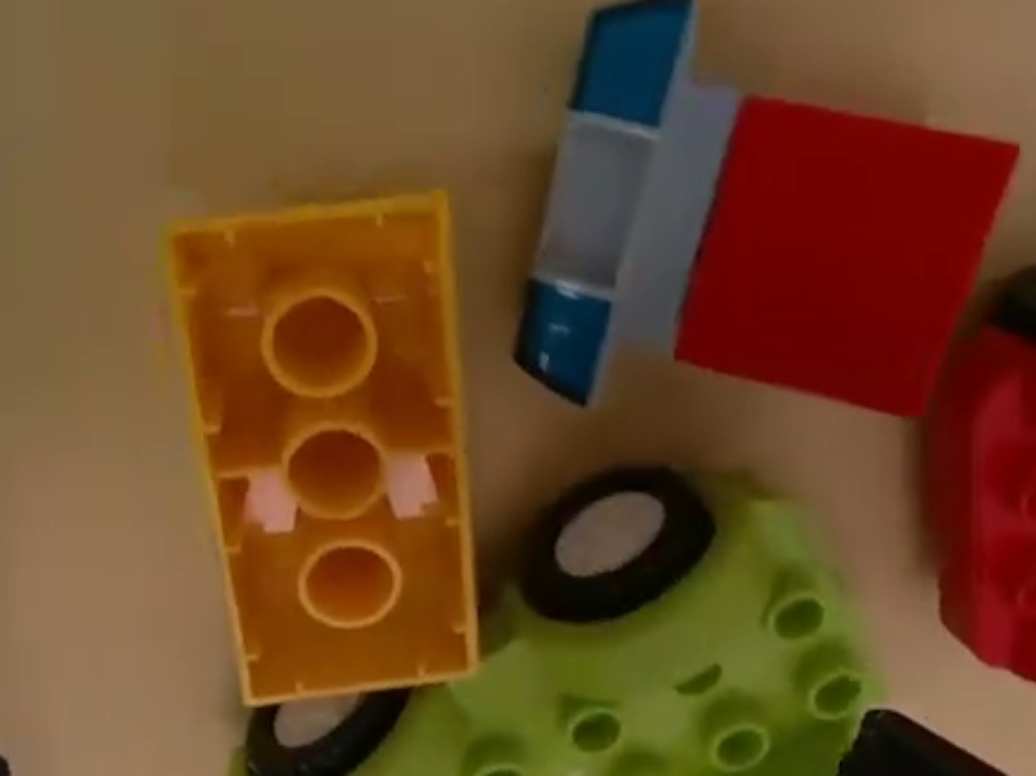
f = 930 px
The width of the orange brick near (329,405) is 3 cm.
A ruler laid along the orange brick near (329,405) would read about 6 cm.
